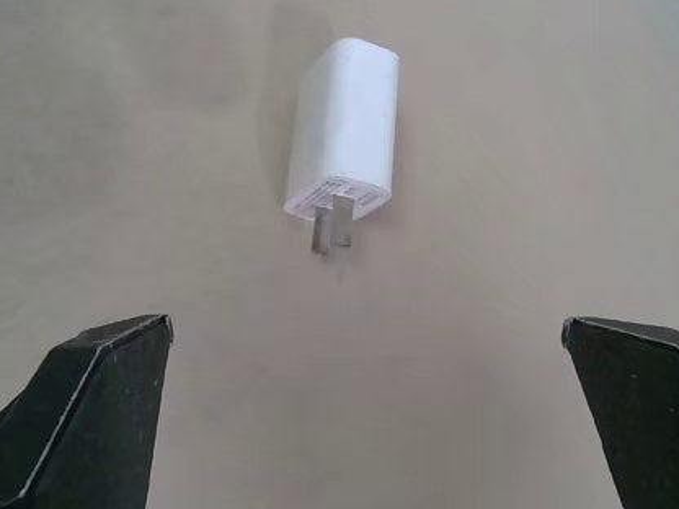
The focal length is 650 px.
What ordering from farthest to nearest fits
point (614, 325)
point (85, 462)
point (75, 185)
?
point (75, 185)
point (614, 325)
point (85, 462)

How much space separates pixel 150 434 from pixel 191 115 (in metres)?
0.142

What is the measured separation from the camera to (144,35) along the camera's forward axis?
0.211 meters

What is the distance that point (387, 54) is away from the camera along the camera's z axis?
203 millimetres

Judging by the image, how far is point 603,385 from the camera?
9.3 cm

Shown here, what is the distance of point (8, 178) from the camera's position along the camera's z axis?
180mm

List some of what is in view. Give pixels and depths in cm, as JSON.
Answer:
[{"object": "white charger", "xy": [343, 134], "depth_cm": 19.0}]

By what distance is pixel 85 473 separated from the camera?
0.067m

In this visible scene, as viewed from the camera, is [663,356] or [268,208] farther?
[268,208]

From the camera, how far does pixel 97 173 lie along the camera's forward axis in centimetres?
19.3

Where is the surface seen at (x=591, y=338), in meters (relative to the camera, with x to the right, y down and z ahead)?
(0.037, 0.012, 0.096)

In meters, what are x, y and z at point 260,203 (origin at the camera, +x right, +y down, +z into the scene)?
(-0.026, -0.017, 0.214)

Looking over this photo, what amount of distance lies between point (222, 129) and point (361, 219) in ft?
0.182

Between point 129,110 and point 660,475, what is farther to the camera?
point 129,110

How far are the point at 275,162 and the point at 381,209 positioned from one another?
0.131 ft

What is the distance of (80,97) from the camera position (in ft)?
0.643

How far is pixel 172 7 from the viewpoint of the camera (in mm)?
218
